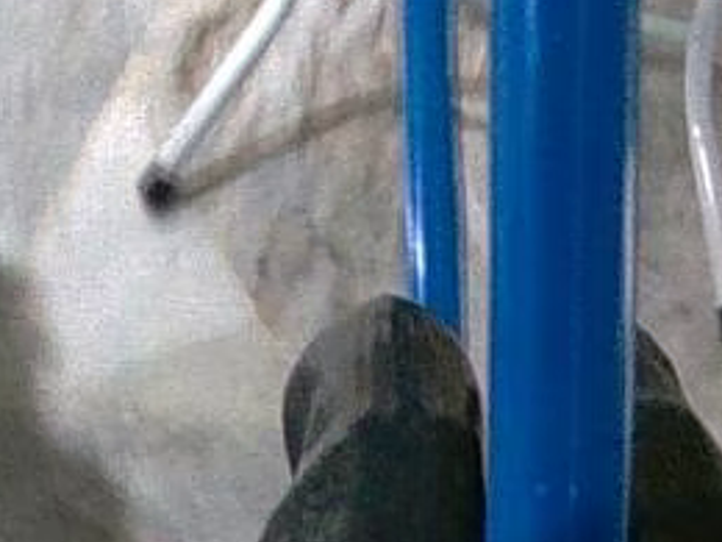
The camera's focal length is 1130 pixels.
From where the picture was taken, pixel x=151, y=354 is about 88 cm away.
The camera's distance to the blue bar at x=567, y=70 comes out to 6 cm.
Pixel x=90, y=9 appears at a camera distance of 106 cm.
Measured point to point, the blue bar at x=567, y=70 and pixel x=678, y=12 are 109 cm apart.
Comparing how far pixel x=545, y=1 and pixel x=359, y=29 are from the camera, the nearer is pixel x=545, y=1.
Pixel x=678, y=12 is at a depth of 108 cm.
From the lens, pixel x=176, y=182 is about 95 cm away.
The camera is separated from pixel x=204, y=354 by 88 cm.
